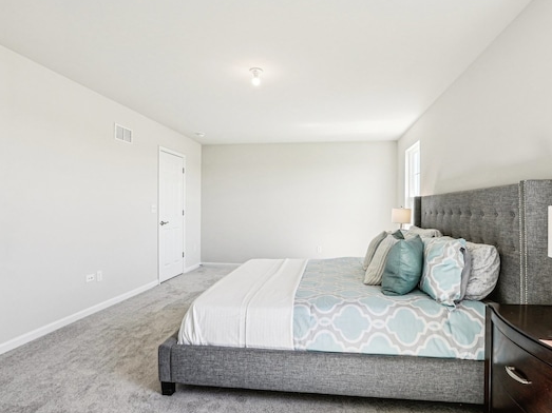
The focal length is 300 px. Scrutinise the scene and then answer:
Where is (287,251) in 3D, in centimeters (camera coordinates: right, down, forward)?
(25, 88, 587)

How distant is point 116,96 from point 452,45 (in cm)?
352

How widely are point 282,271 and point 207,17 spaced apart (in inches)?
82.4

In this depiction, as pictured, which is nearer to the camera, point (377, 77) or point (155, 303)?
point (377, 77)

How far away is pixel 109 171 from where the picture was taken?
384cm

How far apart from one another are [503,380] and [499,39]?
2244 mm

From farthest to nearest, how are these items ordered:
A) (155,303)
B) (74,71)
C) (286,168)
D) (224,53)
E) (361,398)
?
(286,168) > (155,303) > (74,71) > (224,53) > (361,398)

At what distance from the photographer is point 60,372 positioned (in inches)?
90.8

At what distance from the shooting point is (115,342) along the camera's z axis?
9.04ft

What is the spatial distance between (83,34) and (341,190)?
434 cm

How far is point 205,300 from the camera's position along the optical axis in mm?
2038

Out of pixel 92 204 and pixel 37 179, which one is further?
pixel 92 204

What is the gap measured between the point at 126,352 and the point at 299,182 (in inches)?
159

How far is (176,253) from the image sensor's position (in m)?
5.37

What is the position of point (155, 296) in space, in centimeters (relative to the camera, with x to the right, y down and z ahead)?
(-158, 120, 414)

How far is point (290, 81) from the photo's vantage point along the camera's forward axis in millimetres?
3075

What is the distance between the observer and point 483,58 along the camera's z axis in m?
2.32

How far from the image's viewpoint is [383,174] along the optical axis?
553 cm

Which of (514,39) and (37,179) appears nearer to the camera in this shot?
(514,39)

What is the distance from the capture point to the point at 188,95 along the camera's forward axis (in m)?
3.56

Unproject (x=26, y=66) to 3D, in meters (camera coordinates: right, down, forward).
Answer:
(-2.17, -1.23, 2.87)

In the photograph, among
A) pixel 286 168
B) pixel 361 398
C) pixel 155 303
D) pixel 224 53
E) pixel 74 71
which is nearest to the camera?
pixel 361 398

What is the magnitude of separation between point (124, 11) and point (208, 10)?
22.1 inches
